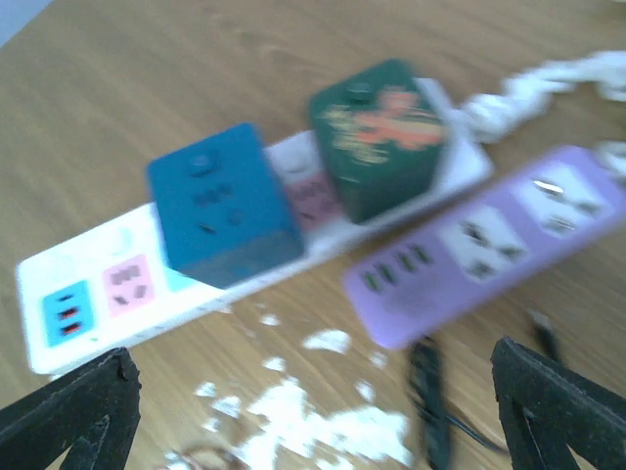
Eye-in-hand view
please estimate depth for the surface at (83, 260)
Approx. 24.4 centimetres.
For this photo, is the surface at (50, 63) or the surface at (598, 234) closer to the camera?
The surface at (598, 234).
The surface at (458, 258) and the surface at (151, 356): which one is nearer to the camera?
The surface at (458, 258).
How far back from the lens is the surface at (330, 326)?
Approx. 23.9 centimetres.
